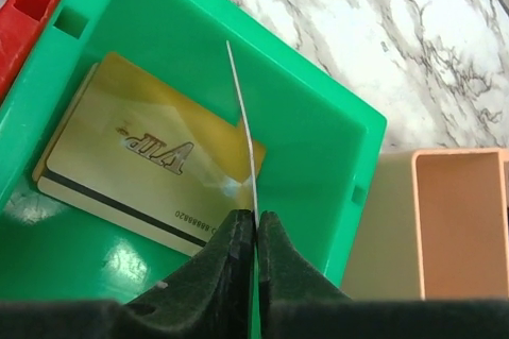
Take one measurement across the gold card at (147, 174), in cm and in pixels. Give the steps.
Actual size ≈ 6.1 cm
Opposite edges: (118, 224), (191, 101)
Size in pixels = √((191 − 118)² + (224 − 101)²) = 143 px
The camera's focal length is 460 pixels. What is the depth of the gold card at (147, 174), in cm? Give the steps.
Distance = focal length × actual size ÷ size in pixels = 460 × 6.1 ÷ 143 = 19.6 cm
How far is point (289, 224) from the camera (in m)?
0.189
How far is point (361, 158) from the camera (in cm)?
17.4
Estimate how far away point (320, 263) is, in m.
0.164
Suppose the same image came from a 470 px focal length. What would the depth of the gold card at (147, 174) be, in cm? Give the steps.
Distance = focal length × actual size ÷ size in pixels = 470 × 6.1 ÷ 143 = 20.0 cm
